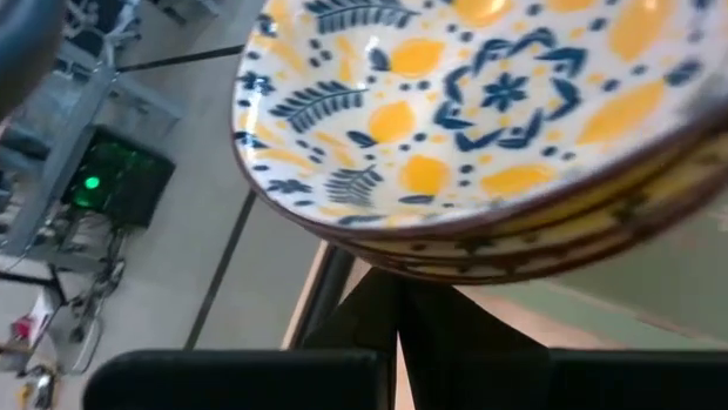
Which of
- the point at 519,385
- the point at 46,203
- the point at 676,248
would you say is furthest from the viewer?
the point at 46,203

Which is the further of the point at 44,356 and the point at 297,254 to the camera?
the point at 44,356

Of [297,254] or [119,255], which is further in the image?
[119,255]

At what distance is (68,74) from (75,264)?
1.22m

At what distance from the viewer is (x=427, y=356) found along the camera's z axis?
0.07 meters

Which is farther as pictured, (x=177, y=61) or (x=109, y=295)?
(x=177, y=61)

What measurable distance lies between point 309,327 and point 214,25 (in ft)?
10.60

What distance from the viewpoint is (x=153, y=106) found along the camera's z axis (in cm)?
273.1

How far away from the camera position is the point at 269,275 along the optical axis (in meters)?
1.64

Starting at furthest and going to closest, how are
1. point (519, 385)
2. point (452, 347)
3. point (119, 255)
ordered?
point (119, 255), point (452, 347), point (519, 385)

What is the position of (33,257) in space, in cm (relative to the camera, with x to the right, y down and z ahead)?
(-195.0, 31.2, 221.0)

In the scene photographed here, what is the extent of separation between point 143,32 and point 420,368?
15.134ft

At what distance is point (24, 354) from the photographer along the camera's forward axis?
224.4 cm

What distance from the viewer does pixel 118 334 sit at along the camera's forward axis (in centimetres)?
214.6

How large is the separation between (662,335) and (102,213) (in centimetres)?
271.2

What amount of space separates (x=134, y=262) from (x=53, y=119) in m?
1.07

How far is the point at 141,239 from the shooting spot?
239.7 cm

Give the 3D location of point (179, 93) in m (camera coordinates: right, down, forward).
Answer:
(-1.395, -0.840, 2.856)

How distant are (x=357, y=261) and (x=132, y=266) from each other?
98.16 inches

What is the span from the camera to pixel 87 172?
222.8cm

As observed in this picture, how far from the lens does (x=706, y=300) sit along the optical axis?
19.5 cm

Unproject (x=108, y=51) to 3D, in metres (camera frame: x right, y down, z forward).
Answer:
(-1.971, -1.186, 2.912)

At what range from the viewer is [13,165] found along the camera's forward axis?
226.2 centimetres
